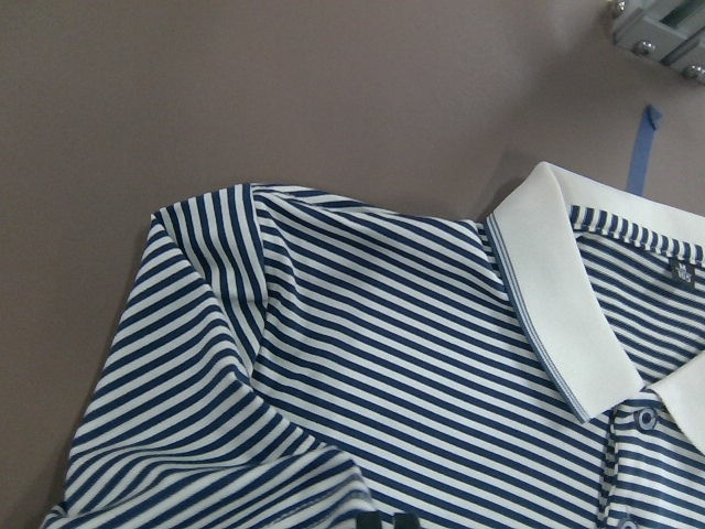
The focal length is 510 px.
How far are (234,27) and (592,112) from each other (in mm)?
189

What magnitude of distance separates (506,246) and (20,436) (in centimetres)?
21.1

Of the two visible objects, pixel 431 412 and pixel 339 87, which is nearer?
pixel 431 412

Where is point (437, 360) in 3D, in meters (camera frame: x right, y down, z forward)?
(0.037, 0.041, 0.225)

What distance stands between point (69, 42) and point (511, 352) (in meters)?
0.239

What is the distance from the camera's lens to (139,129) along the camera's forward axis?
0.723ft

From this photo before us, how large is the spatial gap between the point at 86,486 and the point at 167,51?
18.2 centimetres

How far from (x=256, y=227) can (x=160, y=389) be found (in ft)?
0.236

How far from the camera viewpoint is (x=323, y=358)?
21.3 cm

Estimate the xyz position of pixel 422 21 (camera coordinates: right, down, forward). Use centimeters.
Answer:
(3.6, -12.6, 26.3)

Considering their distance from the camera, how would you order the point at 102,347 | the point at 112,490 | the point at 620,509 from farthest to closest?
the point at 620,509 > the point at 102,347 > the point at 112,490

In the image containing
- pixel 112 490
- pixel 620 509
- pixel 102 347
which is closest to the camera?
pixel 112 490

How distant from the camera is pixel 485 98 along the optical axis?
0.857 feet

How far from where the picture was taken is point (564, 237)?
0.781ft

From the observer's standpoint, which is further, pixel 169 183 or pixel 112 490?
pixel 169 183

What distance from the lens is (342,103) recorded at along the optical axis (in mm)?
244

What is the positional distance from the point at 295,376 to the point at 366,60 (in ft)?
0.509

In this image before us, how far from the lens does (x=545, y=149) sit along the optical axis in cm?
26.3

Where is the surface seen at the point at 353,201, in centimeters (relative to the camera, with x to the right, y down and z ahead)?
(0.0, -3.0, 22.9)

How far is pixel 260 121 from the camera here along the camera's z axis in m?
0.233

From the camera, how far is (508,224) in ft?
0.777

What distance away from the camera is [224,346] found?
196mm
